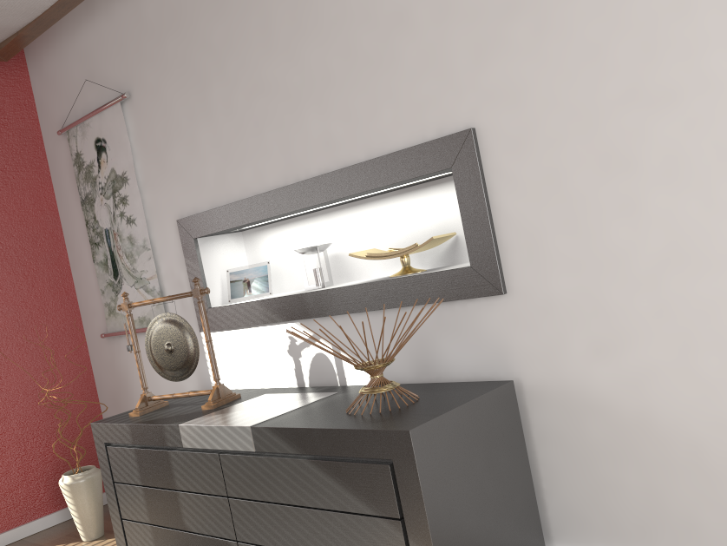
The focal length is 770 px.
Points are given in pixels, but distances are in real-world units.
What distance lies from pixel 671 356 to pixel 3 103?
353 centimetres

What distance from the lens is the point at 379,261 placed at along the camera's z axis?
9.85ft

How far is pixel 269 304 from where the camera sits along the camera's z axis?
121 inches

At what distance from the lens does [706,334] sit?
1973mm

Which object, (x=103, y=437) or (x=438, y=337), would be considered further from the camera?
(x=103, y=437)

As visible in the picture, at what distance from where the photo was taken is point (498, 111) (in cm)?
227

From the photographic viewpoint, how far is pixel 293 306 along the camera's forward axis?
9.76ft

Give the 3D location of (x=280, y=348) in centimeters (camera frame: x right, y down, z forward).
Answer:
(-33, 30, 309)

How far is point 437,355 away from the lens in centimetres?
256

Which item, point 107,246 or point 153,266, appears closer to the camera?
point 153,266

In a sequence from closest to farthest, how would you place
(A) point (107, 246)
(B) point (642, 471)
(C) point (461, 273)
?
1. (B) point (642, 471)
2. (C) point (461, 273)
3. (A) point (107, 246)

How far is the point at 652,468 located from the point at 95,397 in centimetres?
306

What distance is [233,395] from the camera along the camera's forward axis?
2979mm

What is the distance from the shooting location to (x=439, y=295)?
2.49 meters

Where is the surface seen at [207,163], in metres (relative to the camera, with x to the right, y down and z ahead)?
(-0.65, -0.46, 3.22)

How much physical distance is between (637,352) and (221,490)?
1387 millimetres

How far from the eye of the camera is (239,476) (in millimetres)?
2464

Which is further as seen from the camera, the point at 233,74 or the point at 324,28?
the point at 233,74

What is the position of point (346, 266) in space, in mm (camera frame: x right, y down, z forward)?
(-69, -28, 3126)

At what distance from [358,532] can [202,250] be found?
5.39ft

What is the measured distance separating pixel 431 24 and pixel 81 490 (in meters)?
2.57

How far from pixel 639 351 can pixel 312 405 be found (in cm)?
104

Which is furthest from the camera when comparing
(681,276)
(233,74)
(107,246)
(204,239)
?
(107,246)
